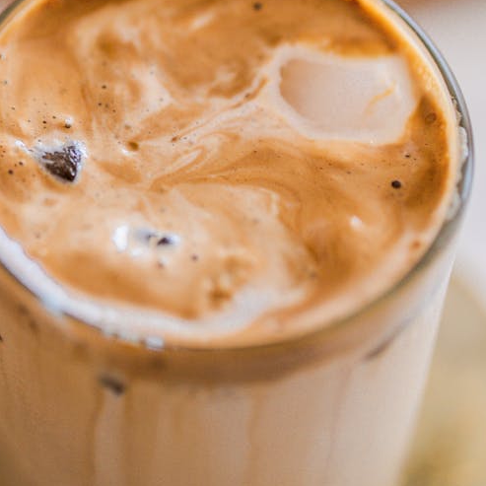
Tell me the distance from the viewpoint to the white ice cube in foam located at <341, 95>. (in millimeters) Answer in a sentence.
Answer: The camera sees the white ice cube in foam located at <341, 95> at a depth of 284 mm.
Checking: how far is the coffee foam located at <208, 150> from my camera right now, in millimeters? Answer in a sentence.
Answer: The coffee foam located at <208, 150> lies at roughly 280 mm from the camera.
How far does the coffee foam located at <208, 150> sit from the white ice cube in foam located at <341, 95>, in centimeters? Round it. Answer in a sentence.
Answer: A string stretched from the white ice cube in foam located at <341, 95> to the coffee foam located at <208, 150> would measure 2 cm.
